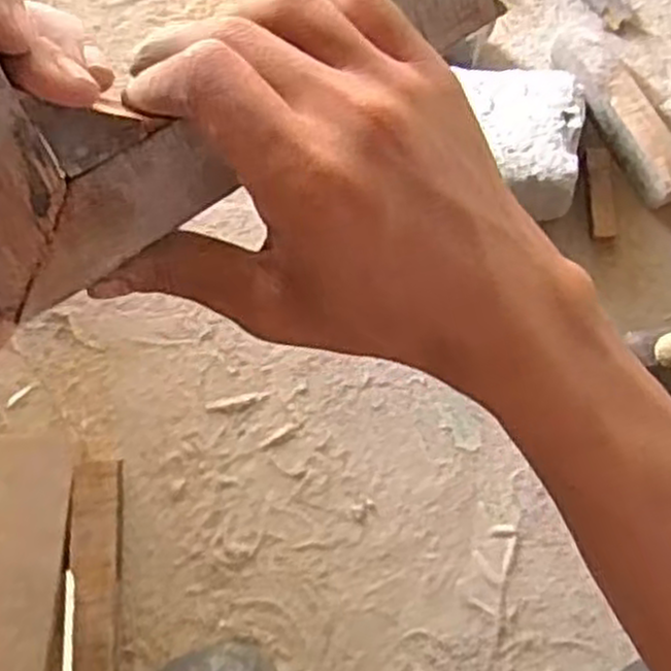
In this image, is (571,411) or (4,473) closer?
(571,411)

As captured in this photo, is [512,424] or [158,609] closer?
[512,424]

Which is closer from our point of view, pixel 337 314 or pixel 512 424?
pixel 337 314

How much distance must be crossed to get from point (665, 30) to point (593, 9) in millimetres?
70

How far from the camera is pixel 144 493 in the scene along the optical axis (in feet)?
2.121

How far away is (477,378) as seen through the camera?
25.5 cm

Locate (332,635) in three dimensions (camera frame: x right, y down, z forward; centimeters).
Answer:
(0.1, 20.9, 63.0)

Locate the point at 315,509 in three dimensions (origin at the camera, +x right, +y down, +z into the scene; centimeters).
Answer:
(-1.2, 12.6, 64.4)

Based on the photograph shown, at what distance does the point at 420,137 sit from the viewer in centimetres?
22.2

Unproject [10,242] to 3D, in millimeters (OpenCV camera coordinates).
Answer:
(-90, -27, 234)

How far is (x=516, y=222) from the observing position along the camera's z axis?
9.79 inches

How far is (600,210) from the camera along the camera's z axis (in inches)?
26.19

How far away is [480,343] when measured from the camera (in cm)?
24.7

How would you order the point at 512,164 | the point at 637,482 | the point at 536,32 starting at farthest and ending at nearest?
the point at 536,32
the point at 512,164
the point at 637,482

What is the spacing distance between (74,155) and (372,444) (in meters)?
0.458

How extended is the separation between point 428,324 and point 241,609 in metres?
0.446

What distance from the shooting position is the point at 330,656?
0.628 meters

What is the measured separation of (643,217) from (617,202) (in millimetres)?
26

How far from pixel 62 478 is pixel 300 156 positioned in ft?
1.577

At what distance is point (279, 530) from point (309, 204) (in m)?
0.463

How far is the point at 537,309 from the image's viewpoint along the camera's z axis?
245 millimetres

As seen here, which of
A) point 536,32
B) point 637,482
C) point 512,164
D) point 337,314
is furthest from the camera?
point 536,32

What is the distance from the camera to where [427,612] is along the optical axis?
0.629m
